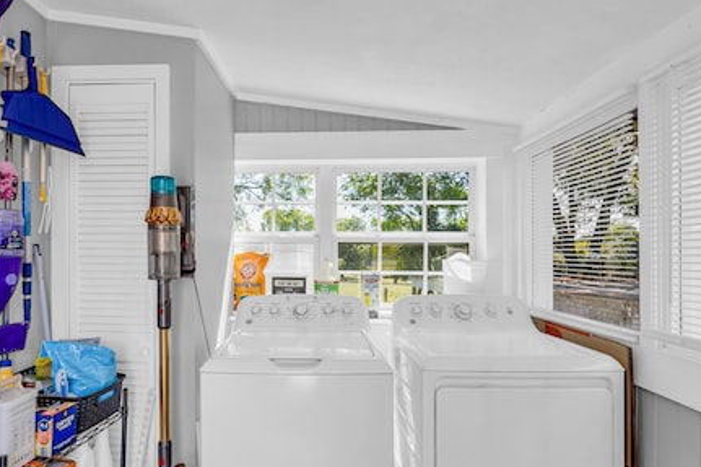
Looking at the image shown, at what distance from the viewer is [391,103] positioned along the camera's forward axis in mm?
3009

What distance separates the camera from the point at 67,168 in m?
2.03

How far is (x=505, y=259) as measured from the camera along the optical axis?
3177 millimetres

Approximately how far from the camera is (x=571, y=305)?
2524 mm

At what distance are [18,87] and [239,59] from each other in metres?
1.11

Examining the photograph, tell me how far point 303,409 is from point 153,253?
885 mm

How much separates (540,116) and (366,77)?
40.0 inches

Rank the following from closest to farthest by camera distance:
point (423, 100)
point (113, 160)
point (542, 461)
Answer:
point (542, 461)
point (113, 160)
point (423, 100)

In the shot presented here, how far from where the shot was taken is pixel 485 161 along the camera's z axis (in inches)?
128

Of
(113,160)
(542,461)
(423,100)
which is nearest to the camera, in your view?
(542,461)

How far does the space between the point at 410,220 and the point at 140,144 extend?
6.15 ft

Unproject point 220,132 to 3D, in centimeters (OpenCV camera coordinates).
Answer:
(-75, -57, 267)

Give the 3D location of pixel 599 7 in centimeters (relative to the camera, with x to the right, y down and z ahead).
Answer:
(82, -75, 175)

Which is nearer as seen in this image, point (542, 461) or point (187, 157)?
point (542, 461)

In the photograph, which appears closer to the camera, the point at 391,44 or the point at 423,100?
the point at 391,44

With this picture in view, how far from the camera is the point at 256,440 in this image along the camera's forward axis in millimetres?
1637

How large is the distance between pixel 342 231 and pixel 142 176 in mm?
1526

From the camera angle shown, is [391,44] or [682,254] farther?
[391,44]

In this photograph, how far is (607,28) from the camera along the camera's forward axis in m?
1.89

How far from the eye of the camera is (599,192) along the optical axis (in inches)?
90.0

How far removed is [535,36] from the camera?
2.00 meters

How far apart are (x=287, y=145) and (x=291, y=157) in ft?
0.26

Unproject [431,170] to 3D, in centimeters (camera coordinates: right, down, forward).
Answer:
(53, -42, 334)
